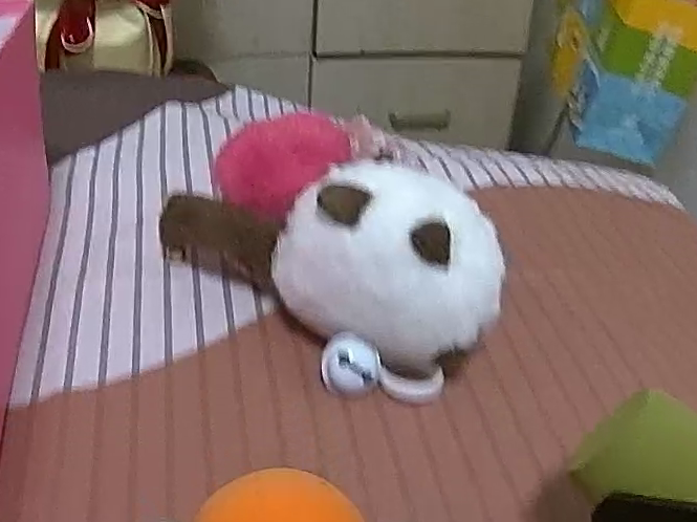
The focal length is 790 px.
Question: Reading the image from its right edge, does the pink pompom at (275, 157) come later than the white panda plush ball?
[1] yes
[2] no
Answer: 1

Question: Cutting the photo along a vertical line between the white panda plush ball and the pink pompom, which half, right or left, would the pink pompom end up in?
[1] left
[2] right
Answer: 1

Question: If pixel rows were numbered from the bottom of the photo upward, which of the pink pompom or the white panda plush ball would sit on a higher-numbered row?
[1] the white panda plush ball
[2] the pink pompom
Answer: 2

